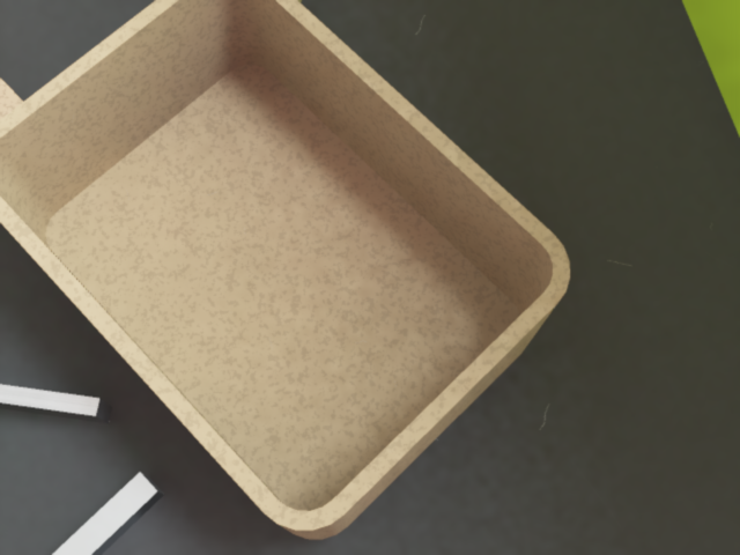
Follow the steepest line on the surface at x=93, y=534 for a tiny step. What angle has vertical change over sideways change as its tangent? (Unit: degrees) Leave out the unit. 0
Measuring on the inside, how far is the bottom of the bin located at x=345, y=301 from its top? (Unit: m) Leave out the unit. 0.08
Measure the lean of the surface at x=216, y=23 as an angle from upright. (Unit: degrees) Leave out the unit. 0
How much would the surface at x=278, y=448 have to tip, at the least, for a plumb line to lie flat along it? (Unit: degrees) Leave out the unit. 90
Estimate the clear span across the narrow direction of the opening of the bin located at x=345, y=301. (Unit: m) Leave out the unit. 0.15
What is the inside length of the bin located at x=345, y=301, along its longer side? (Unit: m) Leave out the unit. 0.22
